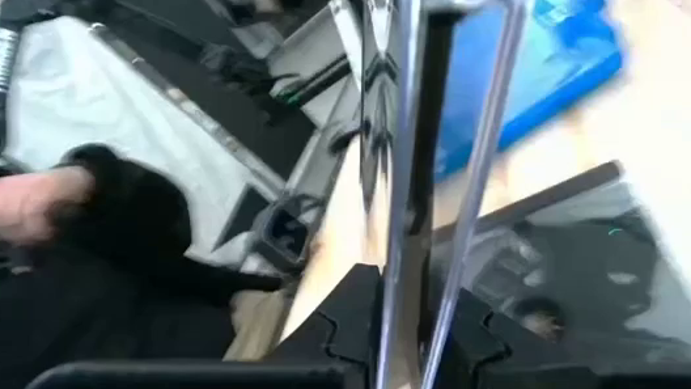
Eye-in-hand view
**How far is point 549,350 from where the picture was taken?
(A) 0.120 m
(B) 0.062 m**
B

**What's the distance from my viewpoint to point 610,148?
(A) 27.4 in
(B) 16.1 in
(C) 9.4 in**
C

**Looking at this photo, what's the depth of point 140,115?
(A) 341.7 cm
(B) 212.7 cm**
B

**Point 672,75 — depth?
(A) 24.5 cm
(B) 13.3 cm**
A

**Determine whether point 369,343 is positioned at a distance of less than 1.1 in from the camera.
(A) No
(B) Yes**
A

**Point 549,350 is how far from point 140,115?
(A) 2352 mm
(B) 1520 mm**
A

